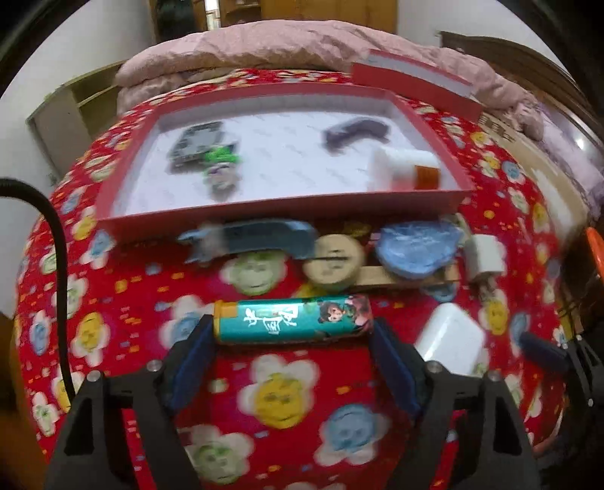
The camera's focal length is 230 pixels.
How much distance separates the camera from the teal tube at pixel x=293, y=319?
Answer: The camera is 11.0 centimeters from the teal tube at pixel x=293, y=319.
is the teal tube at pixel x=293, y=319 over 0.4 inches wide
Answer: yes
